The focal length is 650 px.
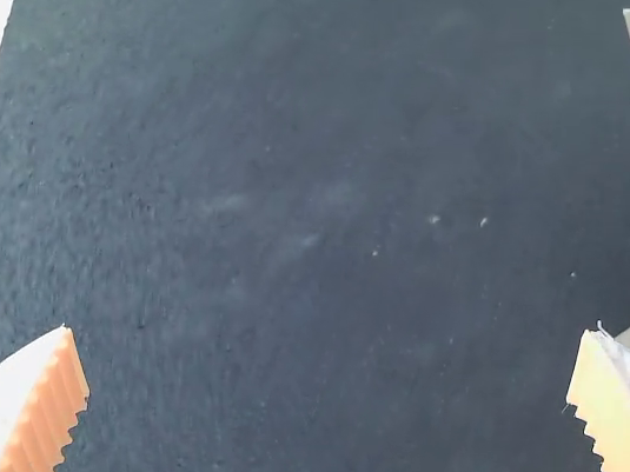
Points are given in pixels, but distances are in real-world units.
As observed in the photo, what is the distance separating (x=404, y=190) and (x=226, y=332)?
0.119 metres

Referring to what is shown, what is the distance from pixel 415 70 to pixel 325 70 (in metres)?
0.053

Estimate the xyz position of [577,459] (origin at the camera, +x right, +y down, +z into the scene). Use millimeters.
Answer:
(130, 112, 284)

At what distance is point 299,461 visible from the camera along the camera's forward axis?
296 millimetres

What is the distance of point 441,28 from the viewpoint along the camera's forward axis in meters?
0.383

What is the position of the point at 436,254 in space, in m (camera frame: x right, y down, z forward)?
(0.062, 0.010, 0.329)

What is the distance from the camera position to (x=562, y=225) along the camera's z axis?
0.329m

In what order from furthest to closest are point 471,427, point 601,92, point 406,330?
point 601,92 > point 406,330 > point 471,427

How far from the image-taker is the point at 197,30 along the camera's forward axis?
0.397 metres

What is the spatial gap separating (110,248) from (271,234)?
91 millimetres

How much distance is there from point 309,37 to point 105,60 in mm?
135

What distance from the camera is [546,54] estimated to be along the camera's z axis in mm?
371

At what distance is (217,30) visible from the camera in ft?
1.296

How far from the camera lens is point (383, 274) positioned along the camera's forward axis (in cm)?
32.7

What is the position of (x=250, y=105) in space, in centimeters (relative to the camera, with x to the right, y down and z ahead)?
(-3.8, -7.6, 37.1)

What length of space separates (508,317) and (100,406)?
21.5cm

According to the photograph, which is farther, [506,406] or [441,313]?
[441,313]

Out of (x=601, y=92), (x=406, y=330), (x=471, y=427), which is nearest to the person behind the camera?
(x=471, y=427)

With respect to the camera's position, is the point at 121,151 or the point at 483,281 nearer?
the point at 483,281

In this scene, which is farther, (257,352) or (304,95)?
(304,95)

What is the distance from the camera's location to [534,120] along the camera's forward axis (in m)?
0.354

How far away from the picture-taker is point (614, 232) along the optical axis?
32.5 cm

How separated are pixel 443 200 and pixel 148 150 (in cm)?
16.9
